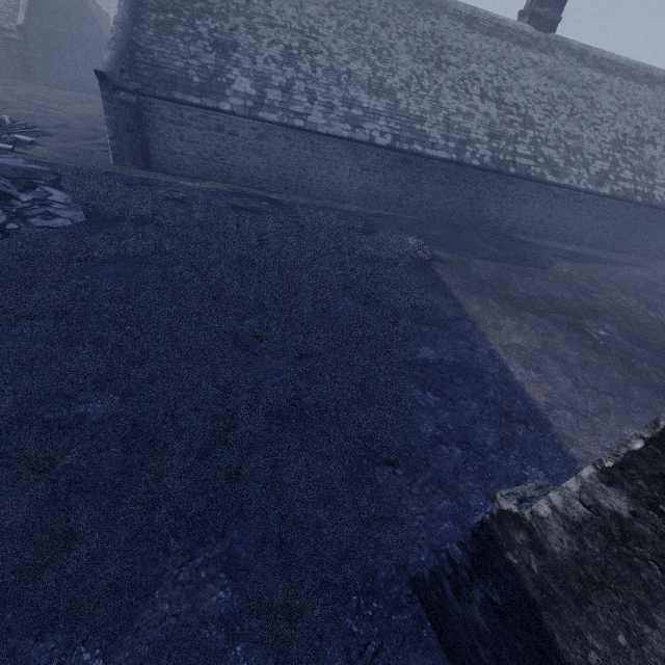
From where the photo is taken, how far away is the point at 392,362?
709cm

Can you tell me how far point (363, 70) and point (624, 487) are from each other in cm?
1854

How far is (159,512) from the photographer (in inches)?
158

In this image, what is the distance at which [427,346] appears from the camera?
837 cm

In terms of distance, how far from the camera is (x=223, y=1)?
14188mm

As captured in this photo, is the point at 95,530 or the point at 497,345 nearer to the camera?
the point at 95,530

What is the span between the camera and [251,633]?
3.47 meters

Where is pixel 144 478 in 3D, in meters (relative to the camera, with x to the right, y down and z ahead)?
(-2.37, 1.84, 4.20)

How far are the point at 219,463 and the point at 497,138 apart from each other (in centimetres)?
1907

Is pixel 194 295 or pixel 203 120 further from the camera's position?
pixel 203 120

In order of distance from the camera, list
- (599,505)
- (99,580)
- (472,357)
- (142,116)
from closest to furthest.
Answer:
(599,505) < (99,580) < (472,357) < (142,116)

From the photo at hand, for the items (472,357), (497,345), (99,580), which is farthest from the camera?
(497,345)

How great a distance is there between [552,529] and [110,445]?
521 cm

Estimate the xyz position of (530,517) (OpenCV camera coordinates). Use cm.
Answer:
(158, 148, 265)

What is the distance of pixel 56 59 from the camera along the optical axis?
86.7 ft

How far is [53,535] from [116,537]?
26.0 inches

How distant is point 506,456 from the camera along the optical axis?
6.12 metres

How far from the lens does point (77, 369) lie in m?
5.22

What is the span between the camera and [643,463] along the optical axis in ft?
6.36

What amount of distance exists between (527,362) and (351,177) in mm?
11612

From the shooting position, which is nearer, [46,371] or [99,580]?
[99,580]

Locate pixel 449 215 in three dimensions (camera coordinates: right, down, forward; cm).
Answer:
(616, -616, 1752)

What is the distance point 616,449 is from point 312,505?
10.7 feet
